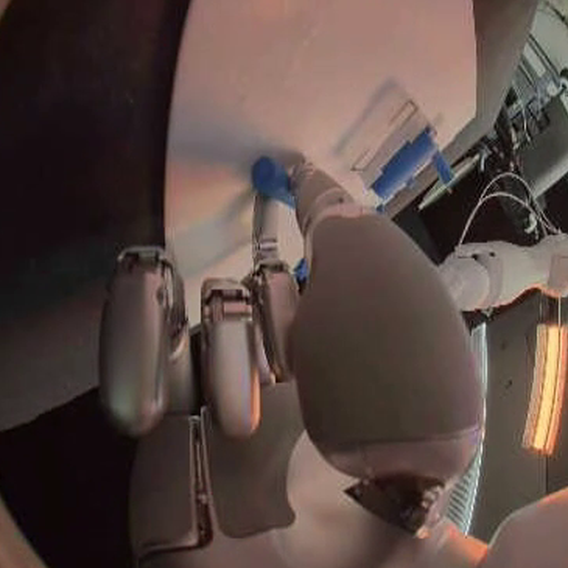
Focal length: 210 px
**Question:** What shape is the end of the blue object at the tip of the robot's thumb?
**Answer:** The end of the blue object is rounded.

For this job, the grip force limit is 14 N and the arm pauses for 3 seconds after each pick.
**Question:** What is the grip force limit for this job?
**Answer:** 14 N

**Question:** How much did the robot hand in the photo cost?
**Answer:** The photo can't tell us what the robot hand cost.

**Question:** How much distance separates the camera from the blue block at (x=403, y=164) (centimeters)? A rough figure will do.
**Answer:** 13

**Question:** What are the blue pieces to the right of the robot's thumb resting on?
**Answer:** The pale tabletop

